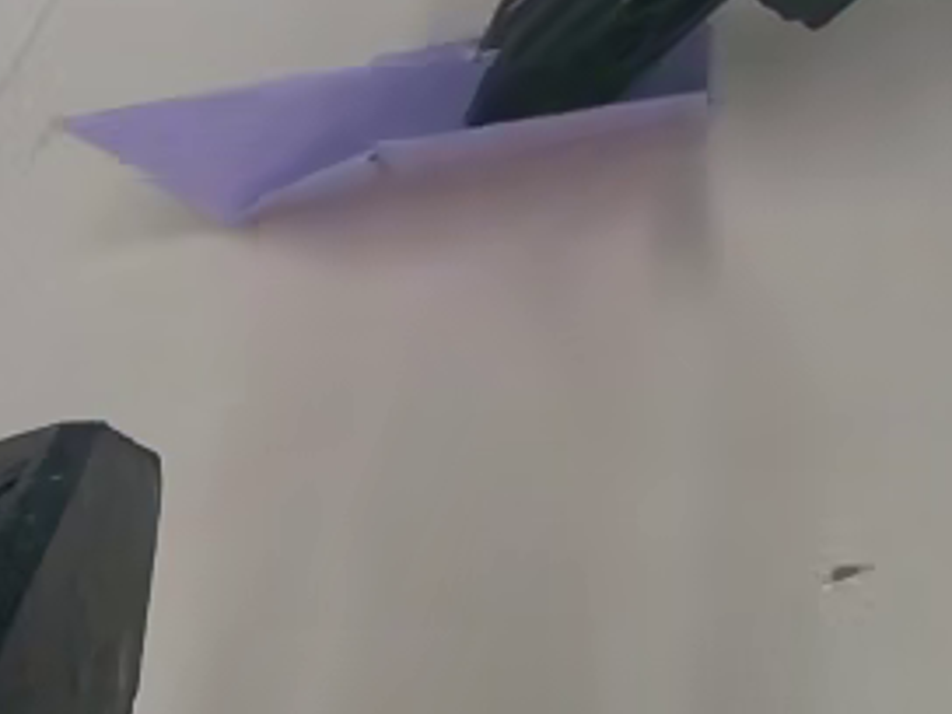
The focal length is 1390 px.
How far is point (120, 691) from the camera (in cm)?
9.2
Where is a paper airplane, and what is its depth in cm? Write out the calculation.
Position in the image: (383, 134)
Edges: (385, 57), (408, 170)
Size in the image = √((408 − 385)² + (170 − 57)²) = 115 px
Real size ≈ 2.6 cm
Distance = focal length × real size / size in the image = 1390 × 2.6 / 115 = 31.4 cm
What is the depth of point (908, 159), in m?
0.30
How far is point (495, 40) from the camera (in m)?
0.30
